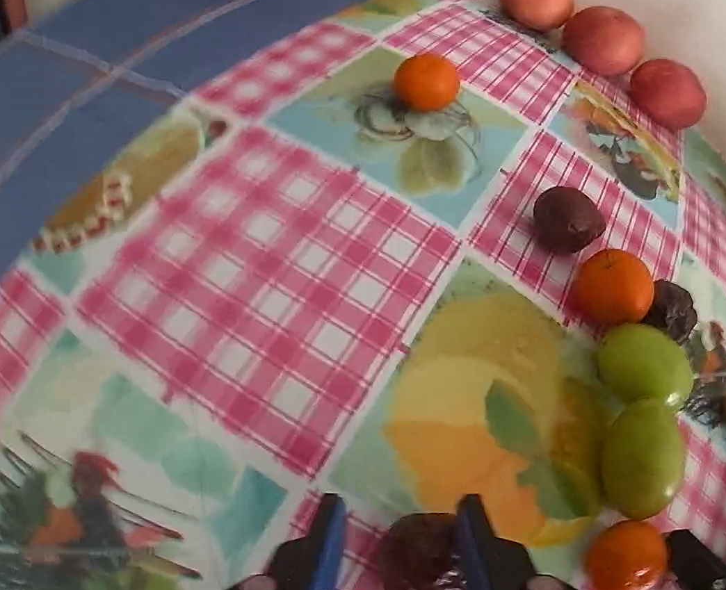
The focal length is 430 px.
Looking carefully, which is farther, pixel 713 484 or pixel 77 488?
pixel 713 484

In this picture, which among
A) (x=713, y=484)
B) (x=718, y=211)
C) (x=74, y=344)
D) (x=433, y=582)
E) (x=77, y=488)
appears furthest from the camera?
(x=718, y=211)

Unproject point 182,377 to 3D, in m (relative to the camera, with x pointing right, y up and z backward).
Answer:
(-0.067, -0.027, -0.146)

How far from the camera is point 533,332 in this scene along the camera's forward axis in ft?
0.597

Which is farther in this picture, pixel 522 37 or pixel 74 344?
pixel 522 37

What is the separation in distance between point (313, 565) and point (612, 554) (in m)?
0.128

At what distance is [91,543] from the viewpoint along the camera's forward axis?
11.1cm

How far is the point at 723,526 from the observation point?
0.513 feet

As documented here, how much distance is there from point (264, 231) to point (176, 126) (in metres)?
0.089

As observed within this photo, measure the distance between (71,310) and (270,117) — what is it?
13.5 centimetres

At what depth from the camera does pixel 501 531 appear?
140 mm

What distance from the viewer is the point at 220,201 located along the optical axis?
0.182m

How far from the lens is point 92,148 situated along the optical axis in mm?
187

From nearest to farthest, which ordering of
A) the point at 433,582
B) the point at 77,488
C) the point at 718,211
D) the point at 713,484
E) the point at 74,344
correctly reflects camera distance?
the point at 433,582 < the point at 77,488 < the point at 74,344 < the point at 713,484 < the point at 718,211

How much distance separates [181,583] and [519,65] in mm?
372

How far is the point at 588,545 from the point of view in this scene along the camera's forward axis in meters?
0.142

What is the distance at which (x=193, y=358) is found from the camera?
0.150 m

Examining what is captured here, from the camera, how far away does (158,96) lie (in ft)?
0.689

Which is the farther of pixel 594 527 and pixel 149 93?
pixel 149 93

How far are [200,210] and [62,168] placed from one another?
9.3cm

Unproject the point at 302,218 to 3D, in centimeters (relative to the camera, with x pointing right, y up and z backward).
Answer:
(-2.6, 3.4, -18.5)

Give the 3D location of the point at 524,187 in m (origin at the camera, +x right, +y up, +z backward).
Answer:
(0.088, 0.063, -0.223)

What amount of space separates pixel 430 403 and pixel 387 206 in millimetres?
93
